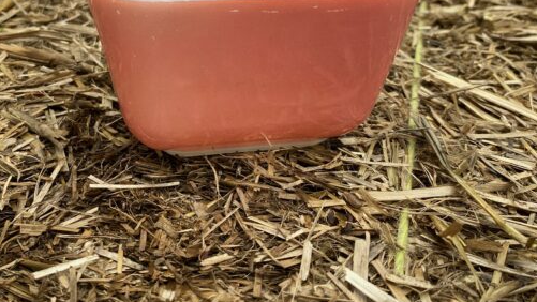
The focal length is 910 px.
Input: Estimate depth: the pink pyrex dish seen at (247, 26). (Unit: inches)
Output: Roughly 11.0 in.
